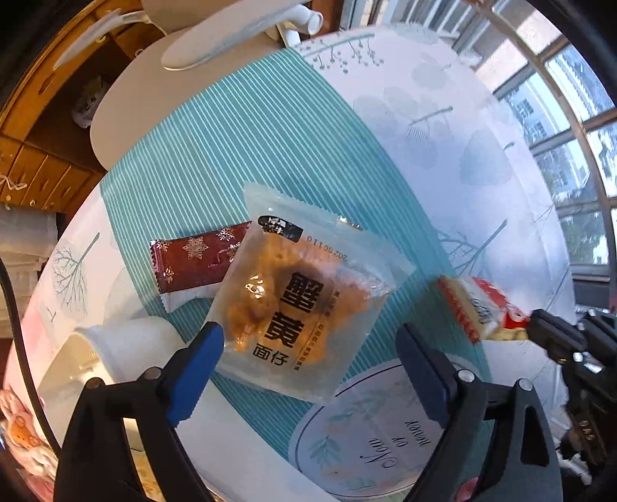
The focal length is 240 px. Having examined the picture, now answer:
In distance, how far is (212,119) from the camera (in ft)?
0.522

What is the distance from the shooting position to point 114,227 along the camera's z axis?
0.525 ft

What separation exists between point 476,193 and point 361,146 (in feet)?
0.363

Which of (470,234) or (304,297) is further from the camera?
(470,234)

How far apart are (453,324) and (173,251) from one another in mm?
221

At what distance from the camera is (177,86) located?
0.157 meters

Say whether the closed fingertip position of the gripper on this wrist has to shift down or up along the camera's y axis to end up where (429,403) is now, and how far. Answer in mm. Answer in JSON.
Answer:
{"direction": "down", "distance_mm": 19}

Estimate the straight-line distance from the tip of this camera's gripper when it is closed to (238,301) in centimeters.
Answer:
4.0

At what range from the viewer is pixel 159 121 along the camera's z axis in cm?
15.8

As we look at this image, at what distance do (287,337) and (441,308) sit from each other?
0.125 m

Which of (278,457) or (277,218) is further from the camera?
(278,457)

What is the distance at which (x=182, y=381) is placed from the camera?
0.227ft

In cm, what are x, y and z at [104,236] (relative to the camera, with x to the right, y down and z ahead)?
(-18.9, -2.4, 16.0)

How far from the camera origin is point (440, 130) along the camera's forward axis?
6.35 inches

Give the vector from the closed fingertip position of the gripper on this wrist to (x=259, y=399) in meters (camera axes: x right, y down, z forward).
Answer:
(-0.037, 0.074, 0.033)

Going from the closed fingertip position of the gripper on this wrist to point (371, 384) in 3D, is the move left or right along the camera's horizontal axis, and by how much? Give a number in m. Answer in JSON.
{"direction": "right", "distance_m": 0.051}

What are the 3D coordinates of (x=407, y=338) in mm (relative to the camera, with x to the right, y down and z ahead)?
(47, 36, 100)

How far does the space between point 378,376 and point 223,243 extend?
15.1 cm

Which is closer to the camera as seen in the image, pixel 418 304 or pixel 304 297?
pixel 304 297

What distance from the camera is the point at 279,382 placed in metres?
0.125

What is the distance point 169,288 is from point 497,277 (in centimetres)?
26.9

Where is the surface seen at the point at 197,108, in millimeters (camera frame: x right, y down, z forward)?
(-95, -133, 158)

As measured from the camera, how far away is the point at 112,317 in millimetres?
162

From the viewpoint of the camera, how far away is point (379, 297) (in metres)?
0.124

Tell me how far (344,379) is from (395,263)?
0.322 ft
